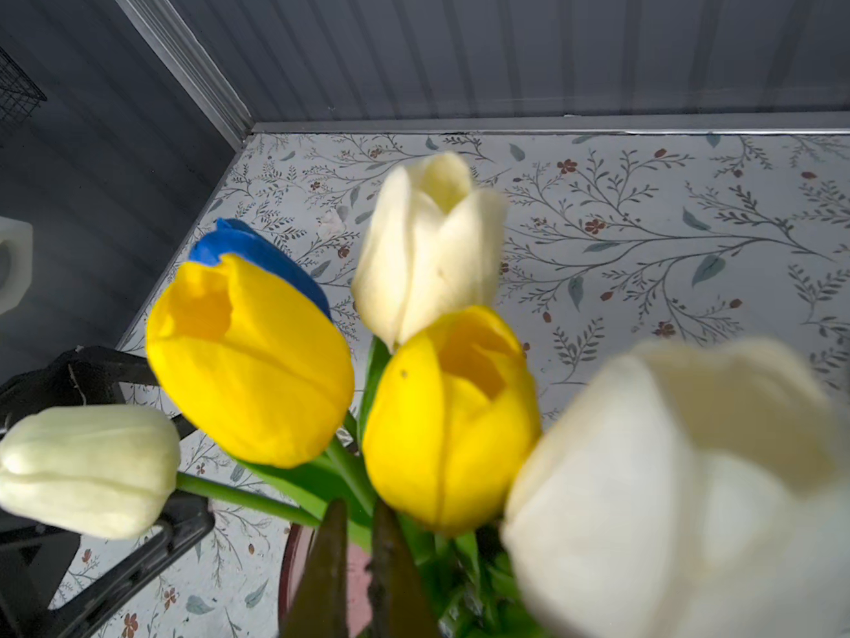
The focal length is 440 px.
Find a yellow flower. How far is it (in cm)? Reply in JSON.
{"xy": [250, 359], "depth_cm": 8.1}
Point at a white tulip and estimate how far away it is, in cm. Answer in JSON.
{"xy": [82, 467], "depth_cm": 11.0}
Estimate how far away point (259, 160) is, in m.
0.685
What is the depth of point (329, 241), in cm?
53.7
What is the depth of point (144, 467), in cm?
11.5
